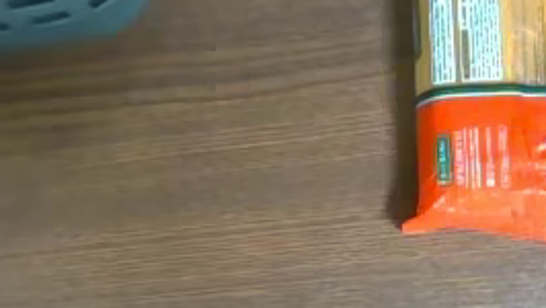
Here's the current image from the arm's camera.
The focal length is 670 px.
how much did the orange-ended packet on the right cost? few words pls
Can't tell from the photo.

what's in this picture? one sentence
A packet with an orange end lies at the right of a wood-grain surface, with part of a slotted blue-grey plastic item at the top left.

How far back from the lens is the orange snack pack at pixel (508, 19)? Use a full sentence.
The camera sees the orange snack pack at pixel (508, 19) at a depth of 325 mm.

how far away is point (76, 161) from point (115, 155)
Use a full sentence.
From point (115, 155) to point (76, 161) it is 22 mm.

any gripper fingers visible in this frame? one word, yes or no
No

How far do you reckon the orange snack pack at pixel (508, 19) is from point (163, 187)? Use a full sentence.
Going straight from the orange snack pack at pixel (508, 19) to point (163, 187) covers 190 mm.

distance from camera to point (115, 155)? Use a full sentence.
The camera sees point (115, 155) at a depth of 360 mm.

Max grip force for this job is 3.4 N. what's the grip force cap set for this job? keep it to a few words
3.4 N max

